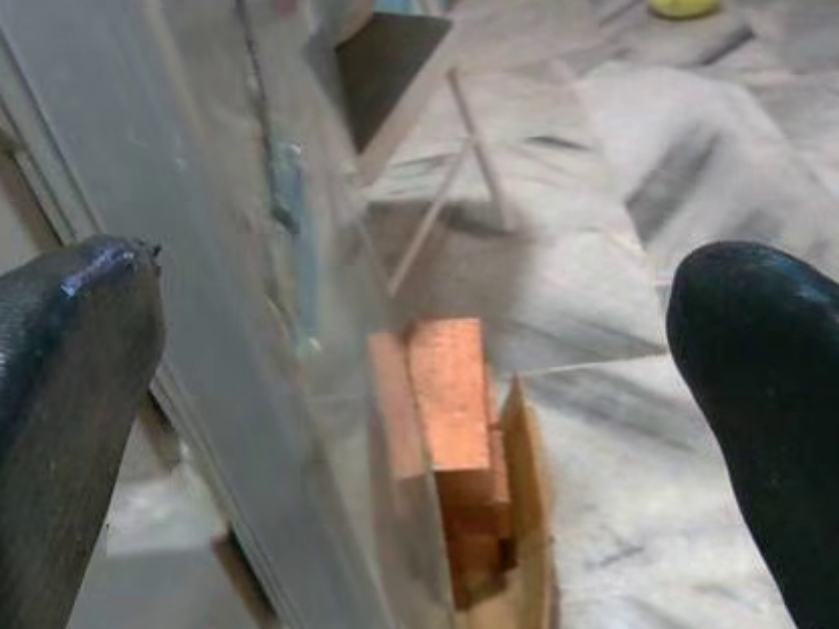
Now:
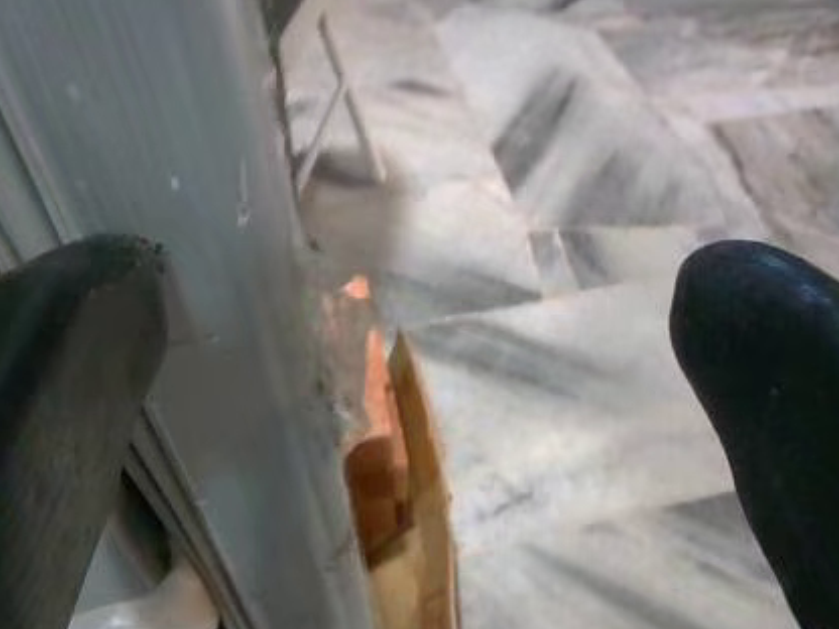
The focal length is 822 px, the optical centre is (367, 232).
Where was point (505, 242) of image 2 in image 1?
[632, 295]
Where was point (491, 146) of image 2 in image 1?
[625, 199]
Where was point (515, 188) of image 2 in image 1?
[647, 241]
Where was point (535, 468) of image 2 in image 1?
[648, 522]
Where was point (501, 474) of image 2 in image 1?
[611, 525]
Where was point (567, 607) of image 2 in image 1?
out of view
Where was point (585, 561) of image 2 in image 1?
[696, 622]
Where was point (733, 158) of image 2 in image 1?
out of view
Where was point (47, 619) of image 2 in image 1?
on the gripper
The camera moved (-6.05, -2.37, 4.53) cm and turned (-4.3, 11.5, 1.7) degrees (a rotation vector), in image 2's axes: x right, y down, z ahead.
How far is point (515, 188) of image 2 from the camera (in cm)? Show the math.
Match in image 1: (647, 241)
Lens distortion: small
Corrected for the turn = (647, 241) rotated by (4.3, -11.5, -1.7) degrees = (472, 174)
Disparity in x = 472 - 515 = -43 px
Pixels from centre = 472 - 367 = 105 px
Depth = (focal length × move right - pixels from centre × move ahead) / disparity = (822 × (-6.05) - 105 × 4.53) / (-43) = (-4973.1 - 475.65) / (-43) = -5448.75 / (-43) = 126.7 cm
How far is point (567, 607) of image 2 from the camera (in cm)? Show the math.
Match in image 1: out of view, so can't triangulate
Estimated depth ≈ 85.1 cm
